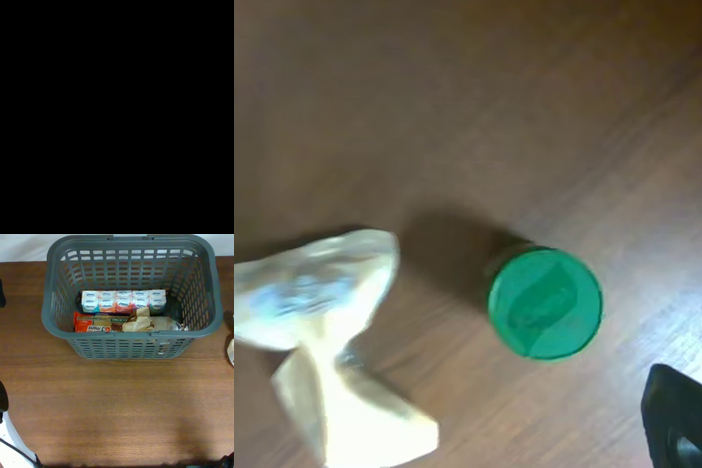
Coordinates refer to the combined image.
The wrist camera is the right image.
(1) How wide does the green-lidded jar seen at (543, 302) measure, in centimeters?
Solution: I'd say 6.4 cm.
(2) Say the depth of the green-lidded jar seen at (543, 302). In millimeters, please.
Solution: The depth is 245 mm.
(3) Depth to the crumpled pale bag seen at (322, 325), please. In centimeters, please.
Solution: Approximately 26.3 cm.
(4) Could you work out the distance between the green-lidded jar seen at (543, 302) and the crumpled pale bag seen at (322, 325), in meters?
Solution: About 0.135 m.
